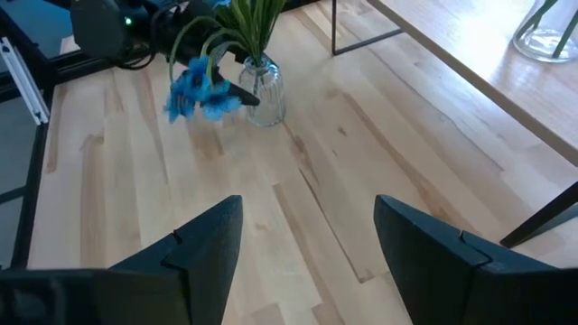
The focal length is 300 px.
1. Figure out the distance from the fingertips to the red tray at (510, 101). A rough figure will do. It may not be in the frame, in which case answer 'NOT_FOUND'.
NOT_FOUND
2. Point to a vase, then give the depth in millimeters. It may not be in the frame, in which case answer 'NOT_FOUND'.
(263, 88), 401mm
